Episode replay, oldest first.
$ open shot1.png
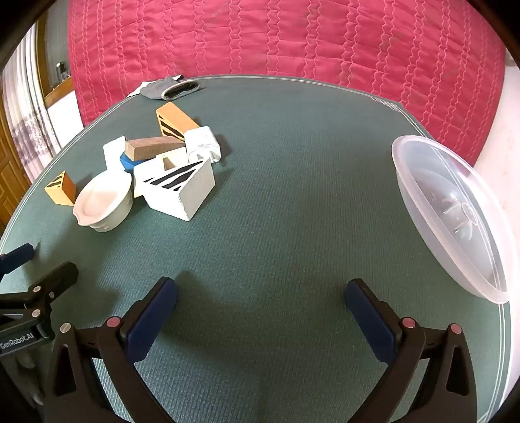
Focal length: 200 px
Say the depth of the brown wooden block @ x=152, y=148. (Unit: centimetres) About 15.8 centimeters.
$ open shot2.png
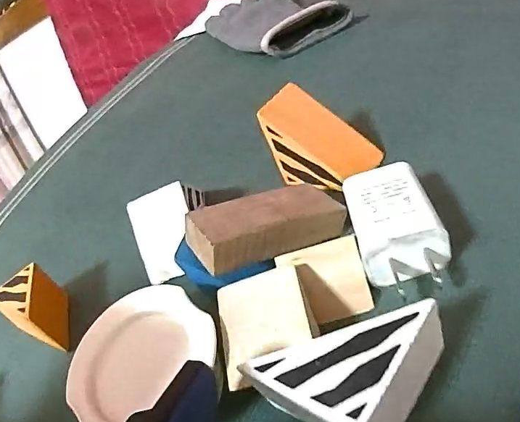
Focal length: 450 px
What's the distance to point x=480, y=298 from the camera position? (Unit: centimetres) Around 13.5 centimeters.
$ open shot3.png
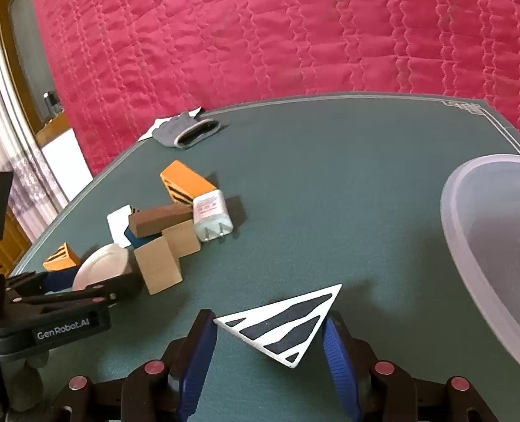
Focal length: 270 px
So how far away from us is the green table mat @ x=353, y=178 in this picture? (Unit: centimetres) Close to 24.6 centimeters.
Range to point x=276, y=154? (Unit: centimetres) It's 32.4 centimeters away.
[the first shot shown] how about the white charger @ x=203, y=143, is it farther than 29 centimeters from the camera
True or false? False.
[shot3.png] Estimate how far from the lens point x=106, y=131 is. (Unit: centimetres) Roughly 74.1 centimeters from the viewpoint.
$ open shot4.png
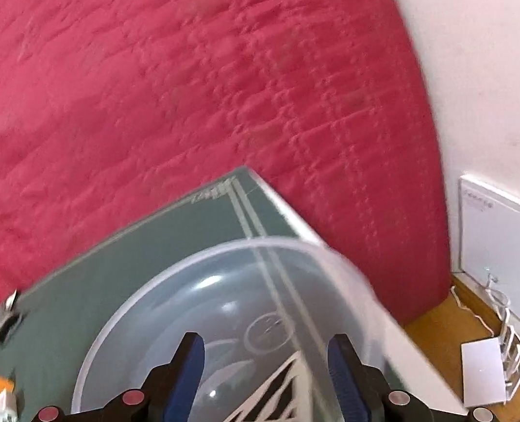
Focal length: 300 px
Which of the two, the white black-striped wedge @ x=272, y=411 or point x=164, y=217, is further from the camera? Farther: point x=164, y=217
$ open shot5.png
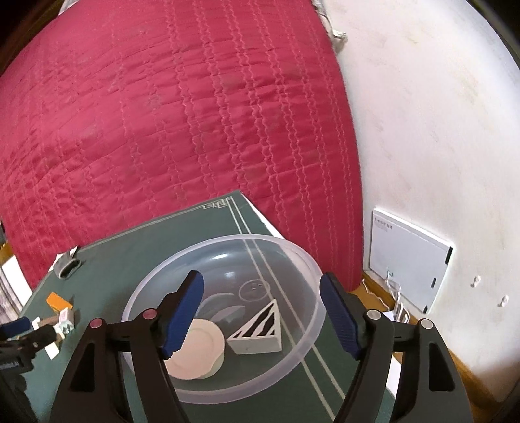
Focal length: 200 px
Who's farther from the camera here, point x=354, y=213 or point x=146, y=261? My answer is point x=354, y=213.
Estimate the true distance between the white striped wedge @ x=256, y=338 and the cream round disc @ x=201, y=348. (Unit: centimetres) 5.2 centimeters or so.
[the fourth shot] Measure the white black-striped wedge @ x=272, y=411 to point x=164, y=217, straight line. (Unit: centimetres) The distance is about 44.8 centimeters.
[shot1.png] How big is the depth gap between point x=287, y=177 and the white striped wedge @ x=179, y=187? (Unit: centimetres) 5.0 centimeters behind.
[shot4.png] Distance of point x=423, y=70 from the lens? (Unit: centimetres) Maybe 61.7 centimeters.
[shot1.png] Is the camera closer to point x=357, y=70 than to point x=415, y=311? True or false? False.
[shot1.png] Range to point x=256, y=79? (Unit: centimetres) About 38.8 centimeters from the camera.
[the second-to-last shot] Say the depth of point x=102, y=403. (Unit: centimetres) 16.8 centimeters from the camera.
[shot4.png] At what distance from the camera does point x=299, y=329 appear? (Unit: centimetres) Its depth is about 19.4 centimeters.
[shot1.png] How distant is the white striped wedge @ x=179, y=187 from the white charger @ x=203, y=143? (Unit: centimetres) About 6.5 centimeters.
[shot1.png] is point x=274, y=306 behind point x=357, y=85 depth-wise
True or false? False.
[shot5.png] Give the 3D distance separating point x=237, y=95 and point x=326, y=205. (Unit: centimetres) Close to 49.8 centimeters.
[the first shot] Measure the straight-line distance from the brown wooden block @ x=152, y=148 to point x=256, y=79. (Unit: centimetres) Close to 36.1 centimeters.
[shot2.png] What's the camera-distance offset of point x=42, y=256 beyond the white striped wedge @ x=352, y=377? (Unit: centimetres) That's about 16.9 centimeters.
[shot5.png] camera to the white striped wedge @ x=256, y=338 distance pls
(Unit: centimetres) Approximately 13.6 centimeters.
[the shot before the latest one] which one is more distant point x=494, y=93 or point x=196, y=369 Farther: point x=494, y=93
